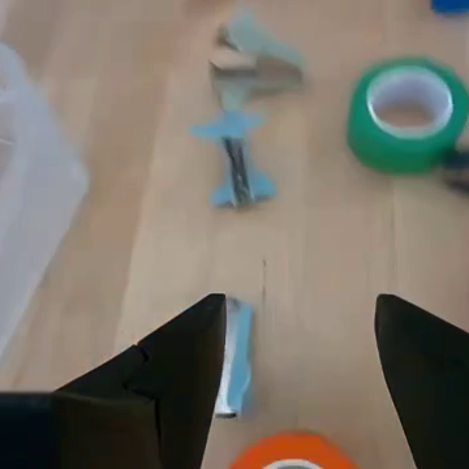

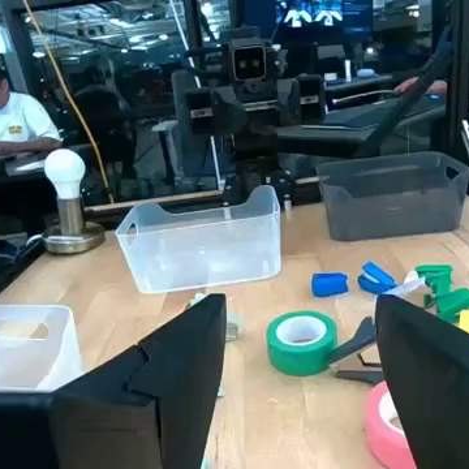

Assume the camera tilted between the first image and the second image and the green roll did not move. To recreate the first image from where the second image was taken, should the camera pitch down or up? Down.
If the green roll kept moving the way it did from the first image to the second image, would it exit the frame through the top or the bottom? The bottom.
